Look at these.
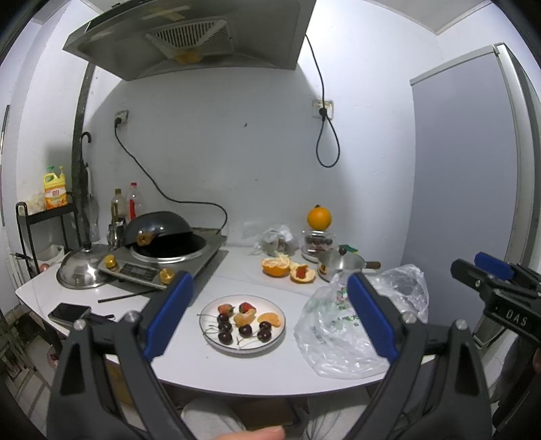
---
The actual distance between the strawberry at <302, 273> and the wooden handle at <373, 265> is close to 253 mm.
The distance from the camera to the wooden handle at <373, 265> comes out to 632 mm.
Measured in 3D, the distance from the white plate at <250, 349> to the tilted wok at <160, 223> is 516 mm.
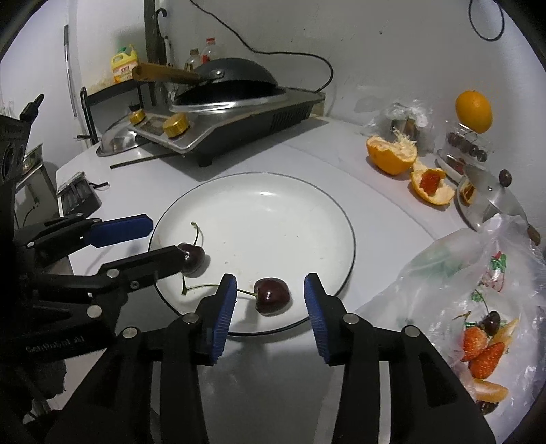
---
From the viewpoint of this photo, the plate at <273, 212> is 231 mm away.
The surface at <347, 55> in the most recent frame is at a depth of 415 mm.
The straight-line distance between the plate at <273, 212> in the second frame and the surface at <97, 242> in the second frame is 176 mm.
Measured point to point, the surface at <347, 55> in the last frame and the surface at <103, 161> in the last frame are 723 mm apart.
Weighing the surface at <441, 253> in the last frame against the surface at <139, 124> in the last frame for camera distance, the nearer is the surface at <441, 253> in the last frame.
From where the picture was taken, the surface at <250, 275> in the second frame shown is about 176 mm away.
